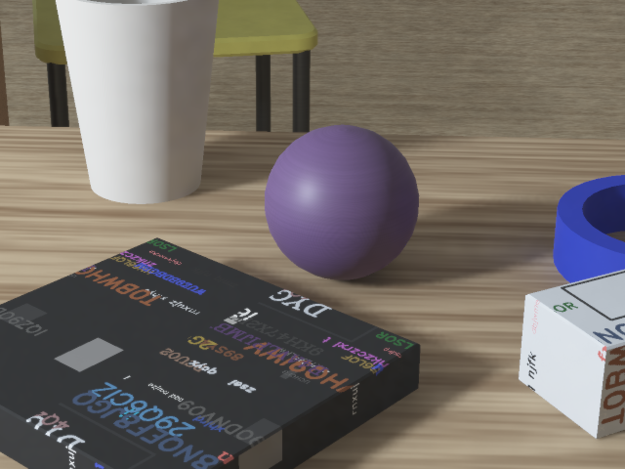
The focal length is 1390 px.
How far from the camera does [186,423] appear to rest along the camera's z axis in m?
0.463

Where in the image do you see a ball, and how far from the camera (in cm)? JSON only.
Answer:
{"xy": [341, 202], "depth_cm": 56.6}

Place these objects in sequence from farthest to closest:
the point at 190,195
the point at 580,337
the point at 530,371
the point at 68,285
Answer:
the point at 190,195 > the point at 68,285 > the point at 530,371 > the point at 580,337

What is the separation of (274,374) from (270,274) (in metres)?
0.123

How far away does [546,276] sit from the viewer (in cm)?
61.2

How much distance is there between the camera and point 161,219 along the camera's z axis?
0.663 metres

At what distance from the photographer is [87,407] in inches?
18.54

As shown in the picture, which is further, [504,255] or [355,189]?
[504,255]

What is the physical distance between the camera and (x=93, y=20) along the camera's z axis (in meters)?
0.634

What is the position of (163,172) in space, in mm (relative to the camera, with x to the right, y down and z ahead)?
(-72, -30, 673)

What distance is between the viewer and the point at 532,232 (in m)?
0.654

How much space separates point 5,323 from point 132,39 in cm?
16.8

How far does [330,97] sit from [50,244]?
8.790ft

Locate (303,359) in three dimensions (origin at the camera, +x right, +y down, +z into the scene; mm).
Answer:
(-3, 45, 503)

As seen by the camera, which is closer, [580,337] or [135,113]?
[580,337]

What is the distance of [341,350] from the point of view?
509 mm

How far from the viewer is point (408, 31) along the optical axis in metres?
3.793

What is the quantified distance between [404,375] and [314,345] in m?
0.035
